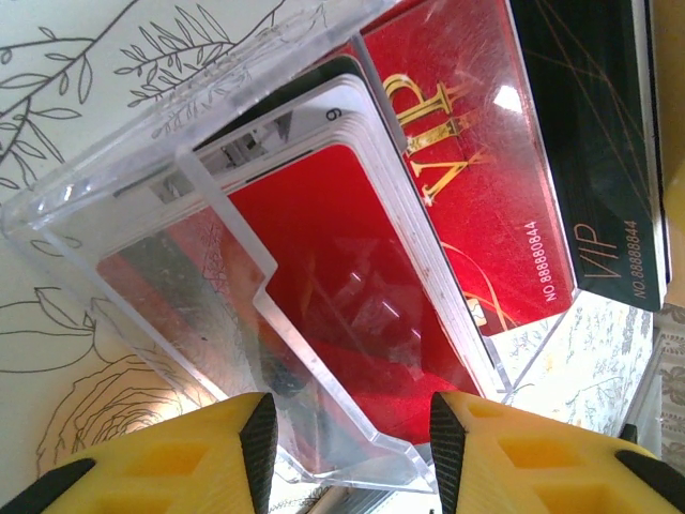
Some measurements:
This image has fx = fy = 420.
point (383, 66) camera distance: 8.3 centimetres.
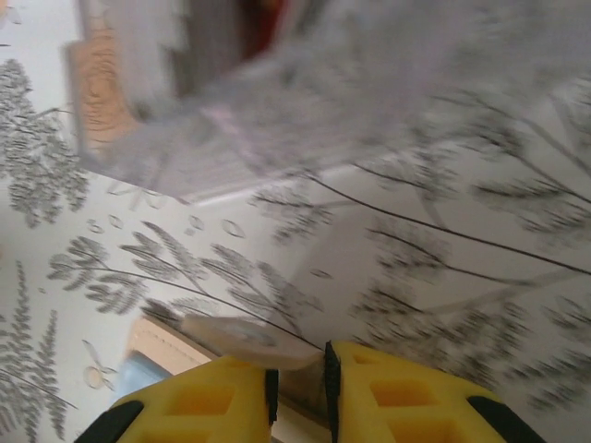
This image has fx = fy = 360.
point (471, 365) camera distance: 8.1 centimetres.
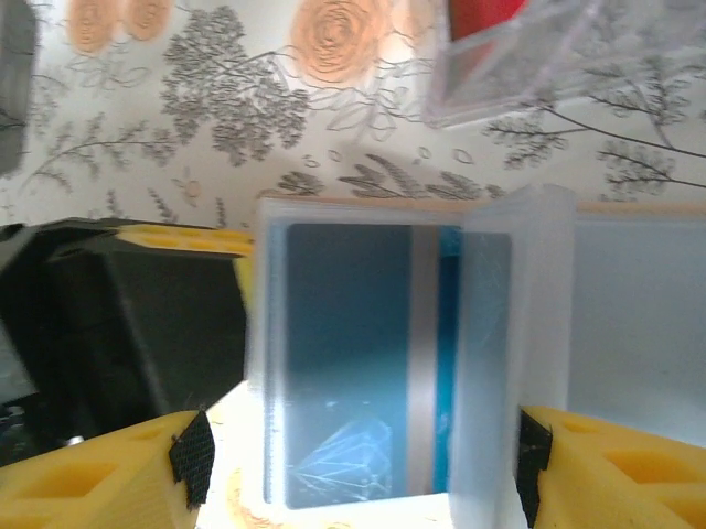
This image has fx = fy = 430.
point (295, 93) camera distance: 16.8 centimetres.
